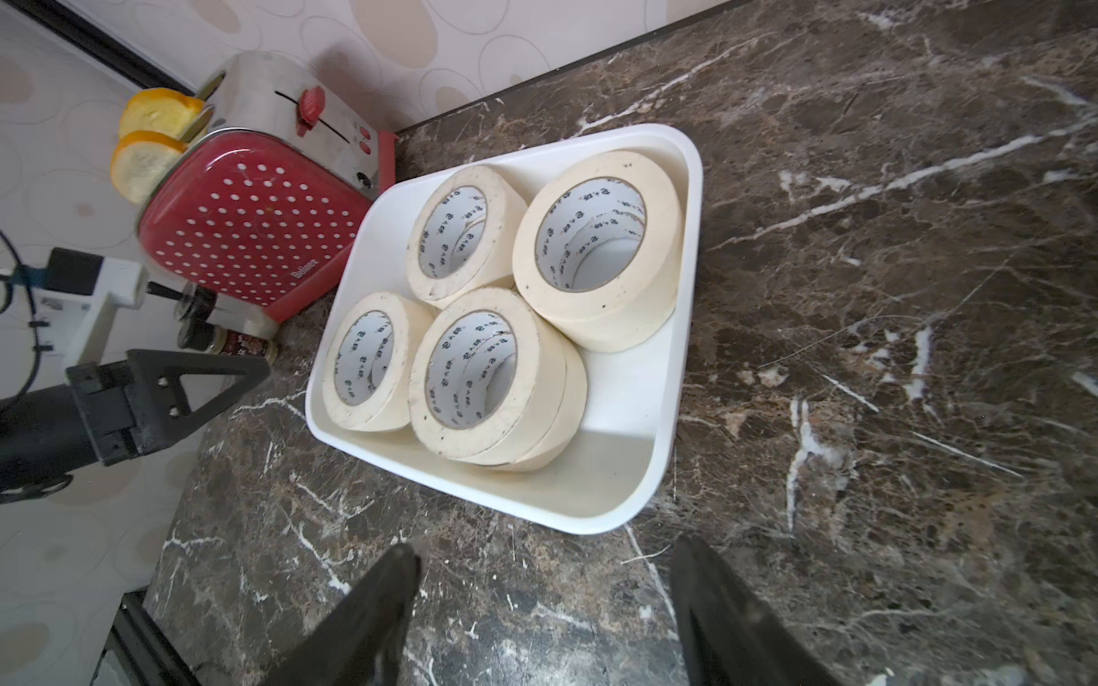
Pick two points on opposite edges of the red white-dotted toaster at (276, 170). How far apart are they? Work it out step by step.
Actual span: about 27.8 cm
Opposite edges: (211, 288), (324, 86)
Span in pixels = sqrt((324 - 211)^2 + (288 - 86)^2) = 231 px
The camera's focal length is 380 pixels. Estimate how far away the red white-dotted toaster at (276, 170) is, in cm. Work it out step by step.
Distance = focal length * actual span / span in pixels = 380 * 27.8 / 231 = 45.7 cm
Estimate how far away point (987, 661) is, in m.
0.171
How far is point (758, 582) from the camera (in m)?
0.219
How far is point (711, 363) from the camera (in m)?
0.266
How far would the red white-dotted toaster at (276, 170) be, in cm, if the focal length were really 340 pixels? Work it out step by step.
Distance = focal length * actual span / span in pixels = 340 * 27.8 / 231 = 40.9 cm
